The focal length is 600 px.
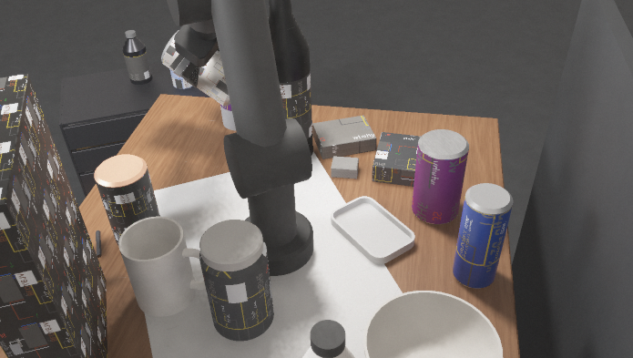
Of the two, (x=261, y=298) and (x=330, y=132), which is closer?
(x=261, y=298)

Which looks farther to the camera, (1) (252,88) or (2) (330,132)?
(2) (330,132)

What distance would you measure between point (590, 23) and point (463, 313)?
1.522 ft

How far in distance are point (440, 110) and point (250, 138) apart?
1.953 m

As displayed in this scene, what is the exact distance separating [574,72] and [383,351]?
53.1 cm

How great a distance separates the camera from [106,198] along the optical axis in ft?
2.467

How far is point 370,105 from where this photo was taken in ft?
8.411

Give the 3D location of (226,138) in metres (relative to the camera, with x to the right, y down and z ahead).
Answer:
(-0.105, -0.046, 0.691)

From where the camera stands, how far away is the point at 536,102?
2.543 metres

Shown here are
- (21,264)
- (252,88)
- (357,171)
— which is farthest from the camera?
(357,171)

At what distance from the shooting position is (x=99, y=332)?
2.192 ft

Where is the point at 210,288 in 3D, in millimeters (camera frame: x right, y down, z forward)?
(-114, 118, 643)

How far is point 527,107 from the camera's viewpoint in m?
2.518

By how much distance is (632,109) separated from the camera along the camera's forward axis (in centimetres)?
64.6

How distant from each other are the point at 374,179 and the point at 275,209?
9.37 inches

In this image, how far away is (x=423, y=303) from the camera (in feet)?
2.233

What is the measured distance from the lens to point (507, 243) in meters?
0.808
